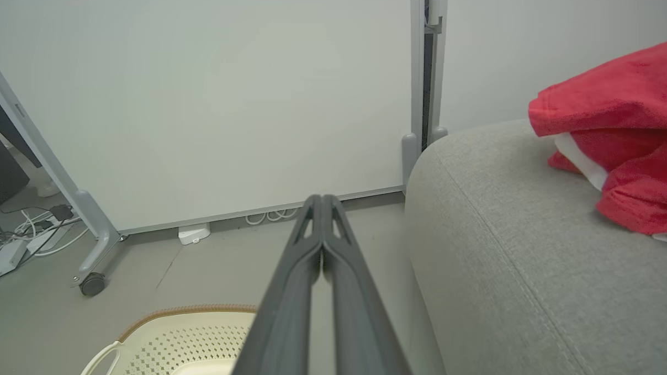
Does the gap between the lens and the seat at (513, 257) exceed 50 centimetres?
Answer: nope
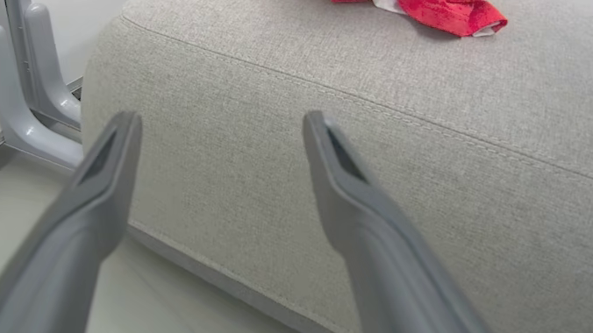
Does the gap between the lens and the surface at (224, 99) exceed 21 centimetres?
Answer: yep
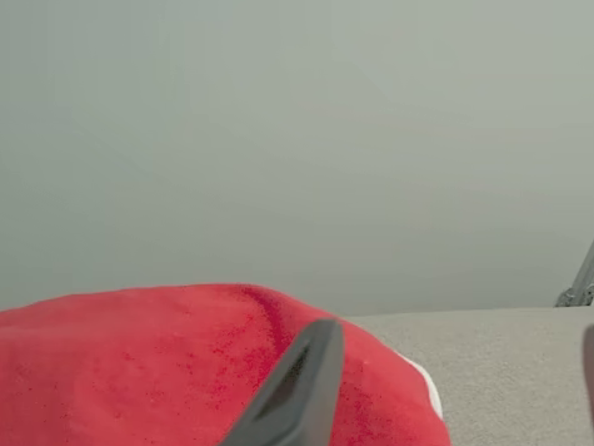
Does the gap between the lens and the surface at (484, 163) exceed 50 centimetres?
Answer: yep
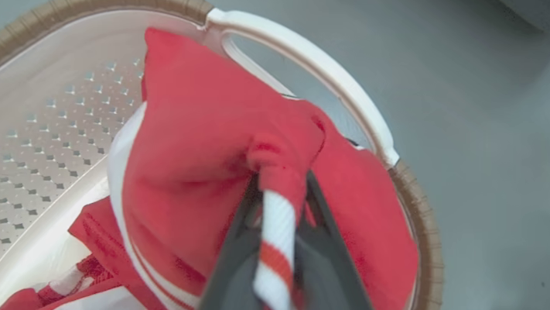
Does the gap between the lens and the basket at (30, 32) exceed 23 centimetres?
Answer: nope
